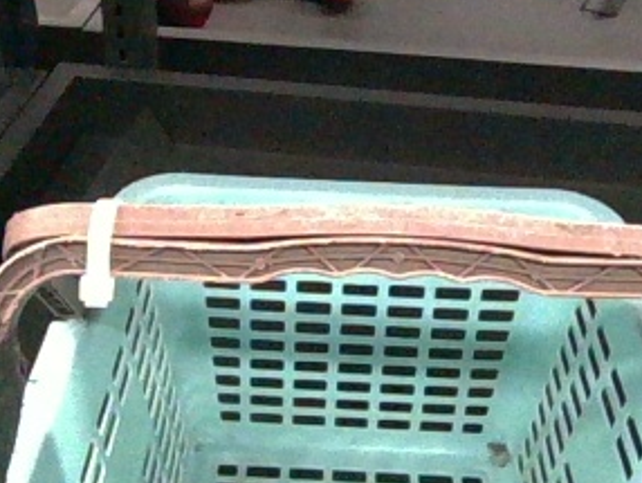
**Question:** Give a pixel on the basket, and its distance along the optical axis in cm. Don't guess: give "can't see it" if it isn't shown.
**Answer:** 257,216, 29.9 centimetres

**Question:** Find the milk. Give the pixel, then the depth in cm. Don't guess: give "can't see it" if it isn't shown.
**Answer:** can't see it

